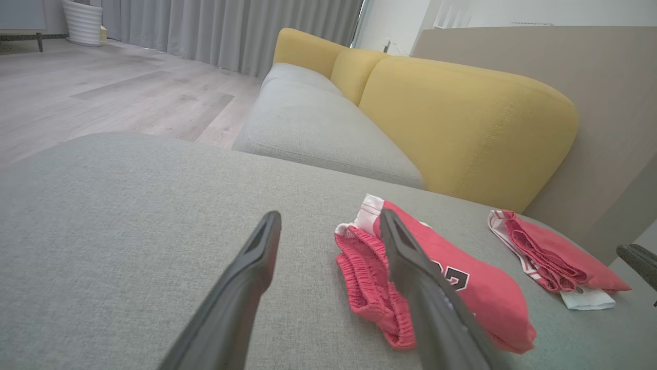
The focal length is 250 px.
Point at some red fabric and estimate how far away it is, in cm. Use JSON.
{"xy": [568, 267], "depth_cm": 32.5}
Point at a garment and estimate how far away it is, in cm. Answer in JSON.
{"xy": [486, 288], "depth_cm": 18.8}
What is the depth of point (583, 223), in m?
0.646
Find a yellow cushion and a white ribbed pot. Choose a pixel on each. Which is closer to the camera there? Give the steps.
Yellow cushion: at (356, 60), depth ~ 183.9 cm
White ribbed pot: at (83, 14), depth ~ 221.0 cm
Compare the depths: 183.9 < 221.0
Closer: yellow cushion
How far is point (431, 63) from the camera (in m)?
1.009
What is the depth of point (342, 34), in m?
3.322
